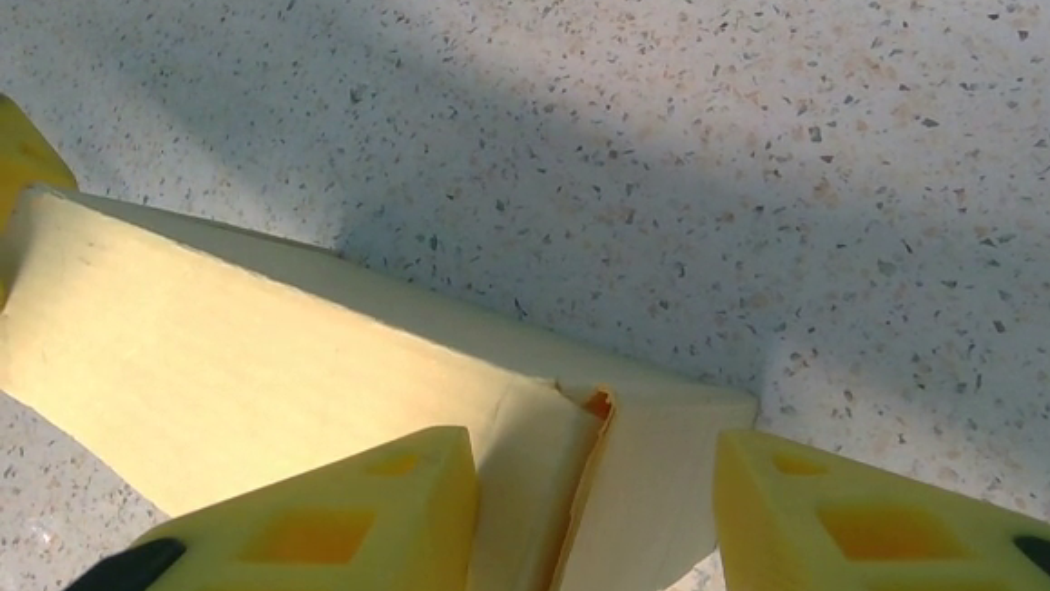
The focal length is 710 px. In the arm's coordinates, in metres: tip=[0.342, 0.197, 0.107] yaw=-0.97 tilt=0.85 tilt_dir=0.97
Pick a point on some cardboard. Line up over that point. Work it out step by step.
Cardboard: pixel (220, 358)
Going straight down, the gripper lands at: (593, 464)
Gap right in the image ≈ -0.067 m
Gap up in the image ≈ 0.017 m
Image right, in the arm's axes = (cos(yaw), sin(yaw)) = (cos(-0.97), sin(-0.97)) = (0.565, -0.825)
Image up, in the arm's axes = (-sin(yaw), cos(yaw)) = (0.825, 0.565)
Move = gap right × image right + gap up × image up = -0.067 × (0.565, -0.825) + 0.017 × (0.825, 0.565) = (-0.024, 0.065) m
New position = tip + move = (0.342, 0.197) + (-0.024, 0.065) = (0.318, 0.262) m
Distance to move = √((-0.024)² + 0.065²) = 0.069 m
Lined up to begin with (within 0.02 m)? 0.069 ≥ 0.02, so no
